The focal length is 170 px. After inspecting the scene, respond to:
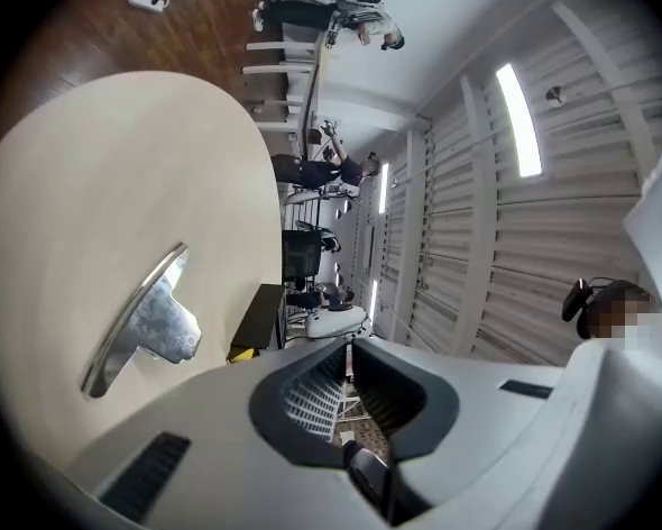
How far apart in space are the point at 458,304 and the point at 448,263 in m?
0.64

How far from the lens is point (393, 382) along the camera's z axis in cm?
6.7

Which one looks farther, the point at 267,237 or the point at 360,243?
the point at 360,243

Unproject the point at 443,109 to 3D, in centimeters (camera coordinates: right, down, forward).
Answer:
(185.8, -260.6, 180.5)

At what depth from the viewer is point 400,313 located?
10.027 ft

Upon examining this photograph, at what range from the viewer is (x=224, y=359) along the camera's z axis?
1.004 feet

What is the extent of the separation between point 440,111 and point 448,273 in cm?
280.0

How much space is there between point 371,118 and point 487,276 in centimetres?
318.6

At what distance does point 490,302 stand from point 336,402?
7.730ft

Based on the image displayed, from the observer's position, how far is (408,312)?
10.041 ft

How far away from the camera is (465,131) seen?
157.4 cm

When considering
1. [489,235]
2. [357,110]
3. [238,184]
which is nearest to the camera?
[238,184]

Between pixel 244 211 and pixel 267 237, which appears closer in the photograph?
pixel 244 211

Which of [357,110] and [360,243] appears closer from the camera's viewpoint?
[357,110]

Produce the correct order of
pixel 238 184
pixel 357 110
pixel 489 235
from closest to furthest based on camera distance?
pixel 238 184, pixel 489 235, pixel 357 110

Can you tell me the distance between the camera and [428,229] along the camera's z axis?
2703 mm

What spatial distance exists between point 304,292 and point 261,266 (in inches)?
93.78

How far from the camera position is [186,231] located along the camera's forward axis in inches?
7.59

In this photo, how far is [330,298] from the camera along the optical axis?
9.070ft

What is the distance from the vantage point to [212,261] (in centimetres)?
26.8

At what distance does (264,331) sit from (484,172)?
7.874 feet

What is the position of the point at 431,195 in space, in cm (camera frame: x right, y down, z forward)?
(176.8, -121.2, 255.1)

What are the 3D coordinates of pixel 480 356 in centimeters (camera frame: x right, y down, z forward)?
(183.7, 119.5, 153.4)
